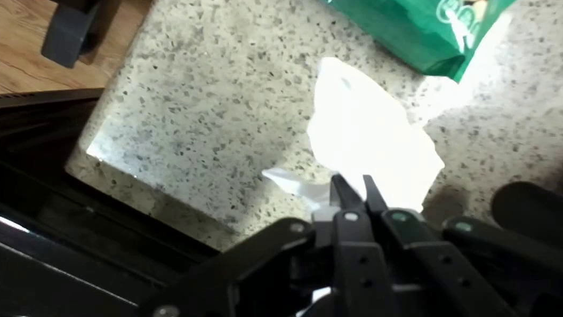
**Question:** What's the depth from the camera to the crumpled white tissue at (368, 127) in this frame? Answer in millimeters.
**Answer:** The camera is 159 mm from the crumpled white tissue at (368, 127).

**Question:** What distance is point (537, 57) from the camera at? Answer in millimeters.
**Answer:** Point (537, 57) sits about 257 mm away.

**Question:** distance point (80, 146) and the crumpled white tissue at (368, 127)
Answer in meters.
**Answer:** Around 0.197 m.

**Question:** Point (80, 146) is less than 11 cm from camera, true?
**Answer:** no

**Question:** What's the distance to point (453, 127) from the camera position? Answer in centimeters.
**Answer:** It's 26.2 cm away.

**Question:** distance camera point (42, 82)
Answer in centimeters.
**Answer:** It's about 99.9 cm away.

